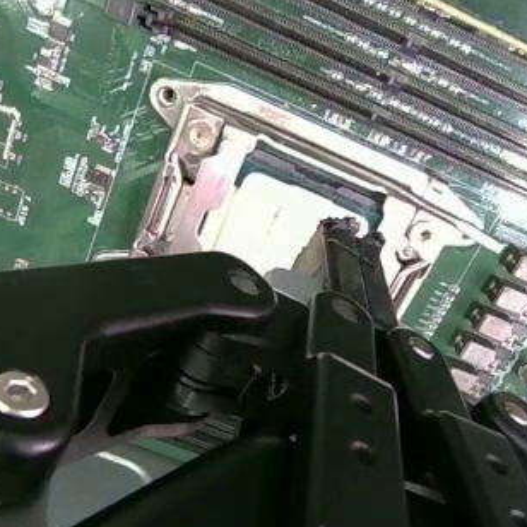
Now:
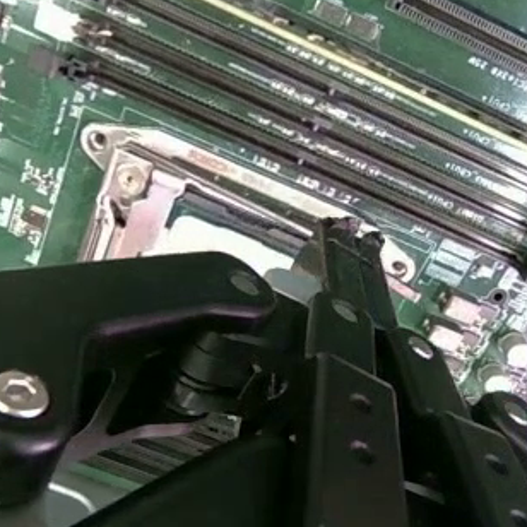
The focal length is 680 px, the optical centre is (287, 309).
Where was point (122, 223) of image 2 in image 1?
[189, 181]
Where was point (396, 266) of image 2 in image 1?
[464, 226]
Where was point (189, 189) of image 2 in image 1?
[259, 145]
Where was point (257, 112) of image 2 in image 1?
[330, 66]
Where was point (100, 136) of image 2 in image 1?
[169, 91]
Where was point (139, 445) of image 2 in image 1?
hidden
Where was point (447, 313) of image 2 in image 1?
[516, 275]
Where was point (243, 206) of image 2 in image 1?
[314, 163]
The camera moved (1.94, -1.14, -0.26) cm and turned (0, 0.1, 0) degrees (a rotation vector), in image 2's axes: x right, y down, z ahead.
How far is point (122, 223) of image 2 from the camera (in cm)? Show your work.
In image 1: (189, 181)
Lens distortion: small
Corrected for the turn = (189, 181) rotated by (0, -0.1, 0) degrees = (188, 181)
Shift in x = 188 - 122 = 66 px
Pixels from centre = 188 - 287 = -99 px
Depth = (focal length * move right - pixels from centre * move ahead) / shift = (680 * 1.94 - (-99) * (-0.26)) / 66 = (1319.2 - 25.74) / 66 = 1293.46 / 66 = 19.6 cm
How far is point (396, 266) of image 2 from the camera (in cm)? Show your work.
In image 1: (464, 226)
Lens distortion: small
Corrected for the turn = (464, 226) rotated by (0, -0.1, 0) degrees = (463, 226)
Shift in x = 463 - 396 = 67 px
Pixels from centre = 463 - 287 = 176 px
Depth = (focal length * move right - pixels from centre * move ahead) / shift = (680 * 1.94 - 176 * (-0.26)) / 67 = (1319.2 - (-45.76)) / 67 = 1364.96 / 67 = 20.4 cm
